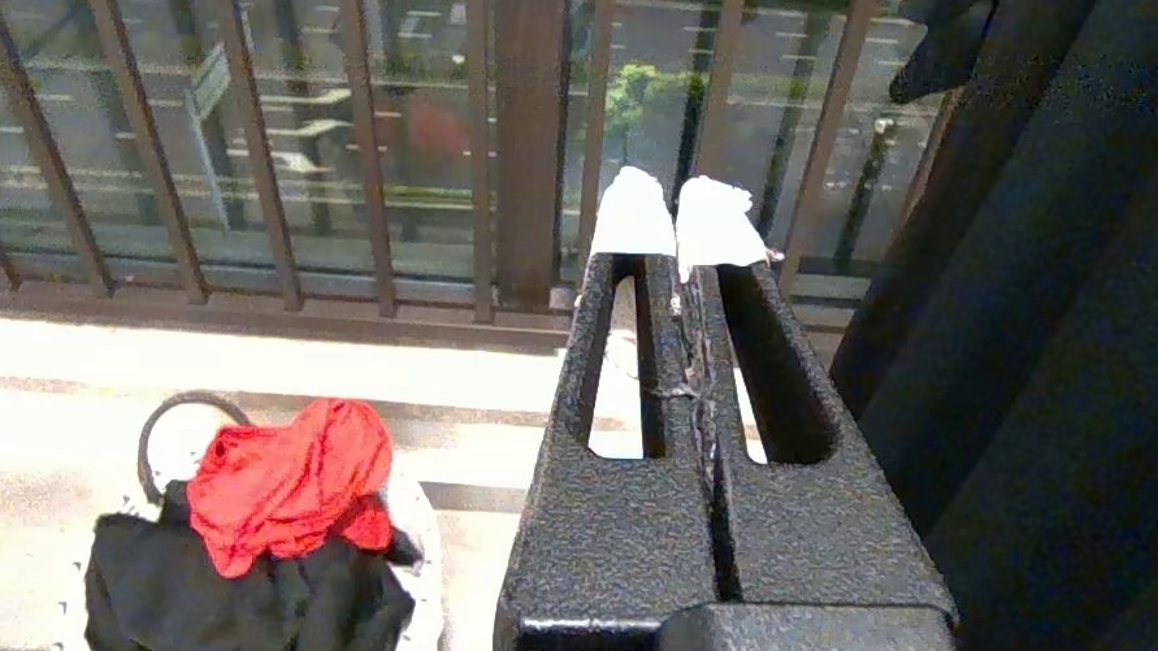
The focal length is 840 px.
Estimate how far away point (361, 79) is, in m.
0.954
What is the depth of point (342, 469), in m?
0.897
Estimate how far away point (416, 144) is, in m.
1.017
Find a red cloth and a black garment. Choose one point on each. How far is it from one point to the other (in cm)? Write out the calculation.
Red cloth: at (286, 482), depth ~ 87.3 cm
Black garment: at (291, 623), depth ~ 81.6 cm
Difference across the image ~ 12.4 cm
Depth difference = 87.3 - 81.6 = 5.7 cm
Straight-line distance = sqrt(difference across the image**2 + depth difference**2) = sqrt(12.4**2 + 5.7**2) = 13.6 cm
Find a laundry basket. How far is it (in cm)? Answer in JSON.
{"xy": [187, 417], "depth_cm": 96.3}
